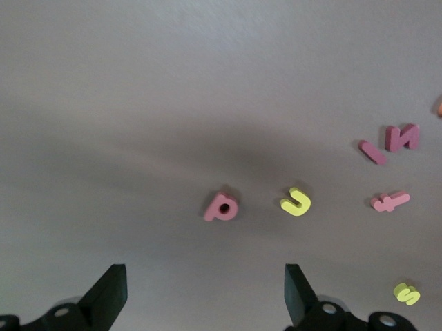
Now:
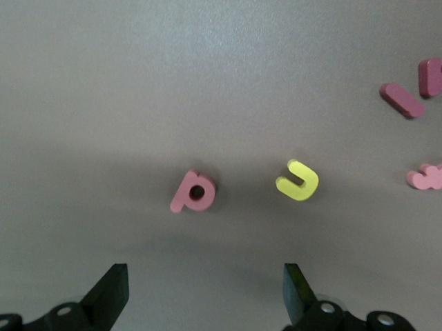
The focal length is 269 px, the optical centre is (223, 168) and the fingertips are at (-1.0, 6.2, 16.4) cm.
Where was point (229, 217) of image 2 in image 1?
[246, 225]
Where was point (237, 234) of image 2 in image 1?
[251, 237]
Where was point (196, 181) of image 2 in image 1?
[224, 201]
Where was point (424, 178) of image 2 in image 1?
[381, 204]
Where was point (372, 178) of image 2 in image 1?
[347, 202]
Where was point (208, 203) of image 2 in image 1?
[232, 215]
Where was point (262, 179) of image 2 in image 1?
[271, 200]
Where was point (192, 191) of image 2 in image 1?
[221, 207]
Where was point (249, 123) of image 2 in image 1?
[264, 161]
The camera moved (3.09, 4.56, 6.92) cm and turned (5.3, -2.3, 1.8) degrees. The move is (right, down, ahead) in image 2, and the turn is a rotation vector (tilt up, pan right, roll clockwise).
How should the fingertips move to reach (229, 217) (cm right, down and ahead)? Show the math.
Match in image 1: (246, 225)
Lens distortion: small
Corrected for the turn = (246, 225) rotated by (-5.3, 2.3, -1.8) degrees = (260, 251)
Shift in y = 251 - 217 = 34 px
Pixels from centre = 251 - 168 = 83 px
Depth = (focal length * move down - pixels from centre * move ahead) / shift = (269 * 4.56 - 83 * 6.92) / 34 = (1226.64 - 574.36) / 34 = 652.28 / 34 = 19.2 cm
Right of the camera = (x - centre x) * depth / focal length = (229 - 223) * 19.2 / 269 = 0.4 cm
Down from the camera = (y - centre y) * depth / focal length = (217 - 168) * 19.2 / 269 = 3.5 cm
Offset = (right, down, depth) - fingertips = (0.4, 3.5, 19.2) - (-1.0, 6.2, 16.4) = (1.4, -2.7, 2.8) cm
If I closed now, would that point be between the fingertips? no
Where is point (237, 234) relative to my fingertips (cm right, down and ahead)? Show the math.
Match in image 1: (251, 237)
Lens distortion: small
Corrected for the turn = (251, 237) rotated by (-5.3, 2.3, -1.8) degrees = (266, 264)
Shift in y = 264 - 234 = 30 px
Pixels from centre = 264 - 168 = 96 px
Depth = (focal length * move down - pixels from centre * move ahead) / shift = (269 * 4.56 - 96 * 6.92) / 30 = (1226.64 - 664.32) / 30 = 562.32 / 30 = 18.7 cm
Right of the camera = (x - centre x) * depth / focal length = (237 - 223) * 18.7 / 269 = 1.0 cm
Down from the camera = (y - centre y) * depth / focal length = (234 - 168) * 18.7 / 269 = 4.6 cm
Offset = (right, down, depth) - fingertips = (1.0, 4.6, 18.7) - (-1.0, 6.2, 16.4) = (2.0, -1.6, 2.3) cm
If I closed now, would that point be between the fingertips? no
